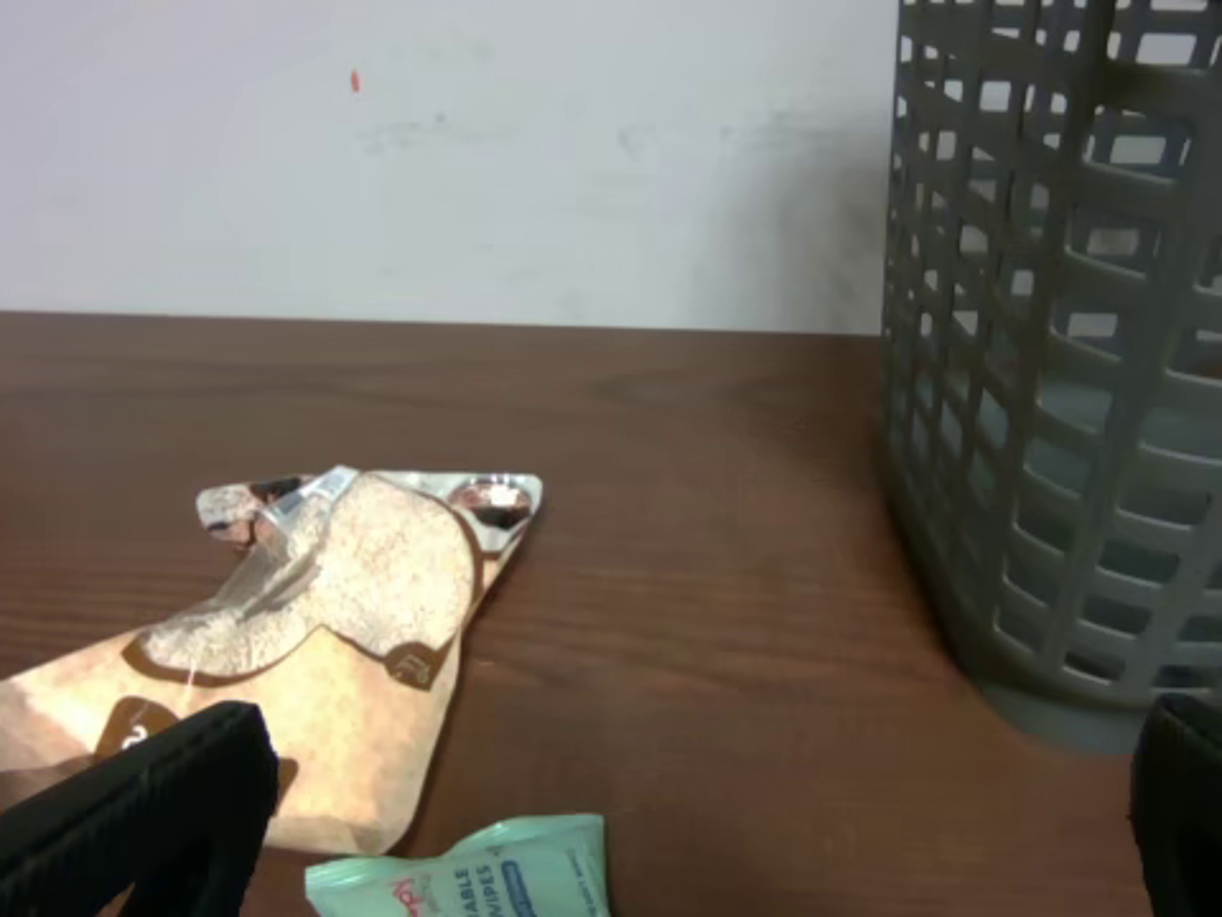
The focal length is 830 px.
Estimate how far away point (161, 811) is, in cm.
7.9
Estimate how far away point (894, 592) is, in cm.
37.5
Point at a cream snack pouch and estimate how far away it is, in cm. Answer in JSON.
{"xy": [319, 640], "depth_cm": 30.9}
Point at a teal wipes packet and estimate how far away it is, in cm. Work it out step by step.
Location: (523, 869)
Edge pixels: (314, 866), (602, 866)
Size in pixels = 602 − 314 = 288 px
Physical size ≈ 8.2 cm
Distance = focal length × physical size ÷ size in pixels = 830 × 8.2 ÷ 288 = 23.6 cm
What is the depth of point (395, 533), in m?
0.353
